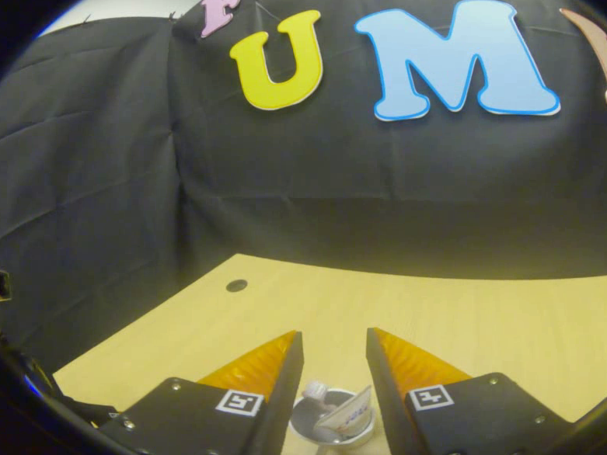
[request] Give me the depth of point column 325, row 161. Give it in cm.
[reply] 52.2 cm
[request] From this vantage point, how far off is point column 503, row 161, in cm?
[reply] 30.9 cm
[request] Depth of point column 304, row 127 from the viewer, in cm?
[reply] 52.0 cm
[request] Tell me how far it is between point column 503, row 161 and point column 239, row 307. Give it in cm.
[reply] 58.9 cm
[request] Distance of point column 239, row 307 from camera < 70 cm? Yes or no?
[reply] Yes
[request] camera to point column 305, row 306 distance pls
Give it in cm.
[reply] 46.2 cm
